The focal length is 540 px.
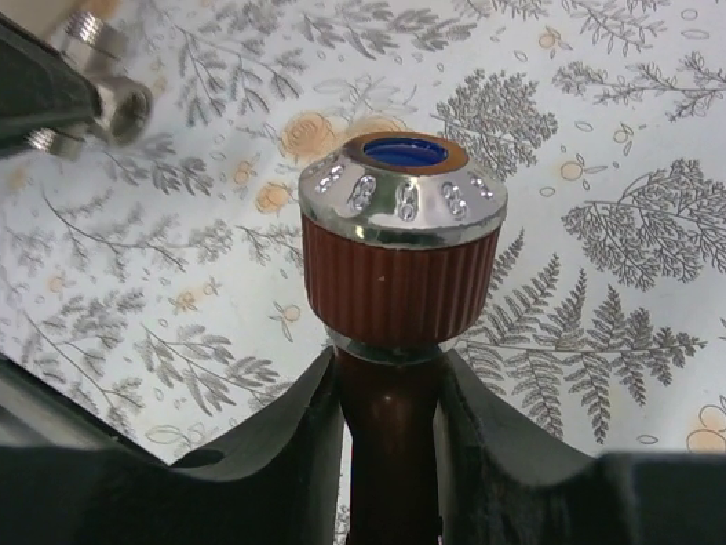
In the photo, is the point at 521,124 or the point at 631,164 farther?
the point at 521,124

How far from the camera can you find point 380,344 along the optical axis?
0.096 metres

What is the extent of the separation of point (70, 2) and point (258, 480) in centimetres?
45.1

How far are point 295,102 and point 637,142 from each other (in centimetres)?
17.7

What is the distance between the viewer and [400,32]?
0.961 ft

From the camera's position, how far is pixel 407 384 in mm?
109

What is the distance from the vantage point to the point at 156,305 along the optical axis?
0.958 feet

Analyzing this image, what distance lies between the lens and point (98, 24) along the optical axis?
194 millimetres

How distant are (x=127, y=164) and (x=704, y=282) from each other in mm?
313

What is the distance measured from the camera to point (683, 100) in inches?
8.90

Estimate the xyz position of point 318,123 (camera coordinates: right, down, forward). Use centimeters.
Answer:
(-2.3, -7.9, 29.3)

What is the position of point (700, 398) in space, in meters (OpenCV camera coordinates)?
(0.124, 0.046, 0.188)

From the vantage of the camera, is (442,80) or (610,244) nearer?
(610,244)

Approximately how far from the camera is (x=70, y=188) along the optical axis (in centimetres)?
34.6

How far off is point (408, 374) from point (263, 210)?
0.196 metres

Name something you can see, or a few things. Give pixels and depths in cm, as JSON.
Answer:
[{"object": "red faucet", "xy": [401, 251], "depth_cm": 8.5}]

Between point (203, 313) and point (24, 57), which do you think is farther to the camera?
point (203, 313)

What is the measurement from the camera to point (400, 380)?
10.8cm
